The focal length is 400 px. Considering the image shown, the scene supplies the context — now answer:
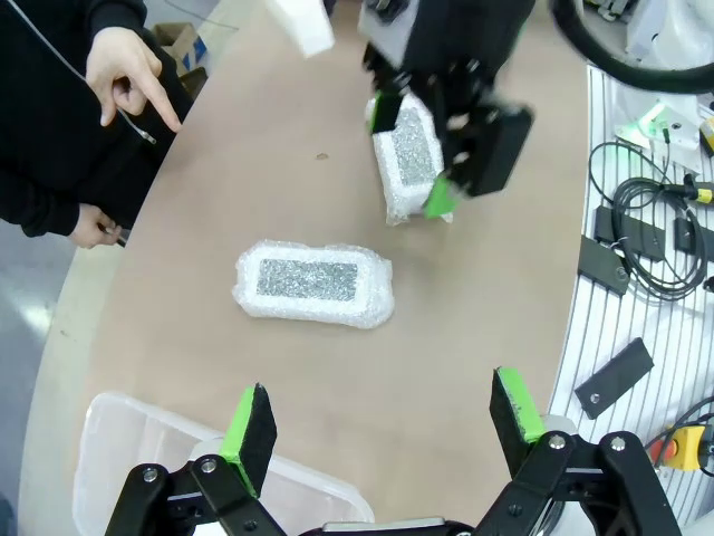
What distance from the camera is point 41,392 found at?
137.4 cm

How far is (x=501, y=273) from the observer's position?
466 millimetres

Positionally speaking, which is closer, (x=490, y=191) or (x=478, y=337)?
(x=490, y=191)

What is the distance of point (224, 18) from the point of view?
184.8 centimetres

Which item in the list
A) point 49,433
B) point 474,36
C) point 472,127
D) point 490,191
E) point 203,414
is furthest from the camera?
point 49,433

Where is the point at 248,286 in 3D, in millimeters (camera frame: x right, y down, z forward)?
(-119, 14, 435)

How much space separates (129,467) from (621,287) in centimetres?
79.1

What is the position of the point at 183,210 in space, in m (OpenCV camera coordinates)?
(-0.241, -0.088, 0.524)

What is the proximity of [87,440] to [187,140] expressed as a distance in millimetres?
439

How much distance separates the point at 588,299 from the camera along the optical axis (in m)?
0.59

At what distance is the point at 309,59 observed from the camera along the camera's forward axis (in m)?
0.57

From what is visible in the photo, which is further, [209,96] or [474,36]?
[209,96]

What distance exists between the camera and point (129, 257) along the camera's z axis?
0.51 meters

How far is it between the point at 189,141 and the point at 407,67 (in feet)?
1.52

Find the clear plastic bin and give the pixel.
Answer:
[124, 437]

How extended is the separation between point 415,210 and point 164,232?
34.1cm

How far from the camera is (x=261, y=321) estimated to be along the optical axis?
18.80 inches

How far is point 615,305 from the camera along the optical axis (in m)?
0.58
